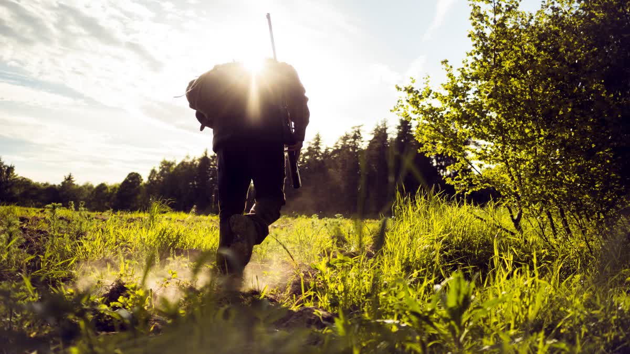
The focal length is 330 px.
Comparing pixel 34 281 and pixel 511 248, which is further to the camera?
pixel 511 248

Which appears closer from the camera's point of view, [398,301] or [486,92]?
[398,301]

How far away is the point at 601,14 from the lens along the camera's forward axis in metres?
3.39

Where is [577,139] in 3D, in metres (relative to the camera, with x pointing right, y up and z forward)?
(2.58, 0.37, 3.24)

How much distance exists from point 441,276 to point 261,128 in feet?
5.94

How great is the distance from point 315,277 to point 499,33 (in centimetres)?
351

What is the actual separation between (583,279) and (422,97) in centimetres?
265

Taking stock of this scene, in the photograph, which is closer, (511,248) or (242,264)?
(242,264)

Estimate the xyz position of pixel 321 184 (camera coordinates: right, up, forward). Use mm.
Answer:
(644, -840, 35250)

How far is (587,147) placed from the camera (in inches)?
132

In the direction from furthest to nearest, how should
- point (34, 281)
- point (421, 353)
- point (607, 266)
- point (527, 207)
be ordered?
1. point (527, 207)
2. point (607, 266)
3. point (34, 281)
4. point (421, 353)

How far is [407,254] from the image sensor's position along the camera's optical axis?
2611 millimetres

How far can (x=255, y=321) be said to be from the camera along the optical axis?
130 centimetres

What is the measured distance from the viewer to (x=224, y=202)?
269 cm

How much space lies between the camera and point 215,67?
2793 millimetres

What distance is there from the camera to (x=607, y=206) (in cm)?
333

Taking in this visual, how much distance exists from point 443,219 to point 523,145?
119 centimetres

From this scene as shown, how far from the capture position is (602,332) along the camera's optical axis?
4.78ft

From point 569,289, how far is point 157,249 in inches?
126

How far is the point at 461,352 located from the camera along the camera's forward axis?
43.8 inches

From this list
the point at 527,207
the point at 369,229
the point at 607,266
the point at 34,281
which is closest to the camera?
the point at 34,281

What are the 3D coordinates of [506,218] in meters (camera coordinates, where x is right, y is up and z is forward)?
(2.73, -0.60, 4.71)

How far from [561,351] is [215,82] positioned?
2.67 m
